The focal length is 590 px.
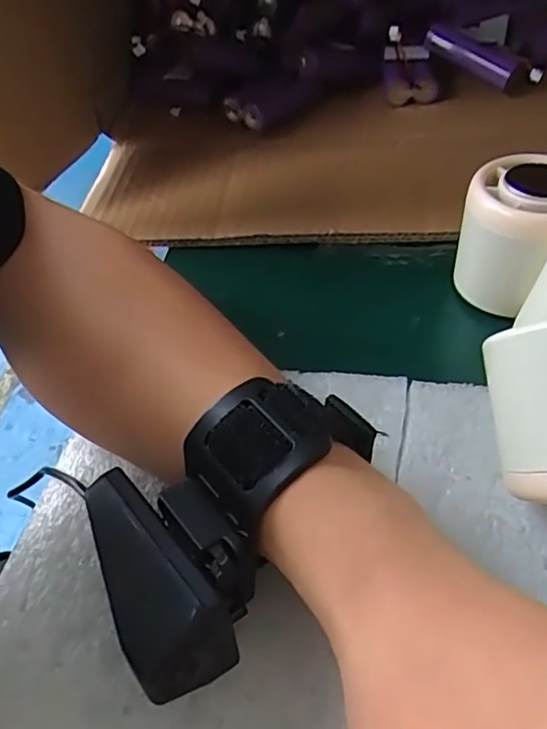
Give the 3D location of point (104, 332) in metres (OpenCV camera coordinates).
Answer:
(-0.061, -0.011, 0.213)

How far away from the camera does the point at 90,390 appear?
210 millimetres

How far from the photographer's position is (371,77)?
16.41 inches

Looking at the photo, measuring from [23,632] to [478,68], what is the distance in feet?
1.369

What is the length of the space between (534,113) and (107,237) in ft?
0.972

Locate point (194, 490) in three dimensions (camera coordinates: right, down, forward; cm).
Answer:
(-2.4, 3.9, 18.0)

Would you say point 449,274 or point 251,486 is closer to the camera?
point 251,486

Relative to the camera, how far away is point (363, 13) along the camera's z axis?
42.9cm

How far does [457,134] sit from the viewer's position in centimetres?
39.6

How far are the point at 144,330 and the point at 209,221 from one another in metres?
0.144

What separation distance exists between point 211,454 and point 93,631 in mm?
79

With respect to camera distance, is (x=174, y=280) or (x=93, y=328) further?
(x=174, y=280)

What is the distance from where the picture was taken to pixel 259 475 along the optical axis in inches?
6.30

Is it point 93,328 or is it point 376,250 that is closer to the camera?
point 93,328

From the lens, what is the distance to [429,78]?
39.9cm

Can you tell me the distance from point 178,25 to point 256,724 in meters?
0.441

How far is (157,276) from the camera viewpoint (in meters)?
0.237

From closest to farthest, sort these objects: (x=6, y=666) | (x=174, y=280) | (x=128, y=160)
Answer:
1. (x=6, y=666)
2. (x=174, y=280)
3. (x=128, y=160)

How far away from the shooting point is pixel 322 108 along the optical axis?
15.83 inches

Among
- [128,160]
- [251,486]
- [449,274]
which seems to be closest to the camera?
[251,486]

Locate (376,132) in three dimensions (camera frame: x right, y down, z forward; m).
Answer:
(0.066, -0.146, 0.379)

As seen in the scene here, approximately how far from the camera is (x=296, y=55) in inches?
15.35

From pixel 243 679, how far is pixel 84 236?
0.592 feet
